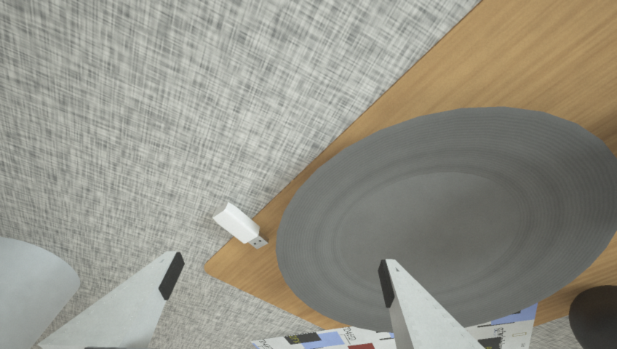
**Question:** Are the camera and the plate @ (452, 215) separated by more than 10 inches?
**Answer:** No.

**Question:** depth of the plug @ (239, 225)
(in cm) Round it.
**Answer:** 18

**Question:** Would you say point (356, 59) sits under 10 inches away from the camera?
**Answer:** Yes.

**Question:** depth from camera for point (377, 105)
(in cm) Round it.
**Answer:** 14

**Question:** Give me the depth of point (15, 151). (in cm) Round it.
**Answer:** 17

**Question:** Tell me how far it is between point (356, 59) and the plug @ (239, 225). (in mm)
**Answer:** 129

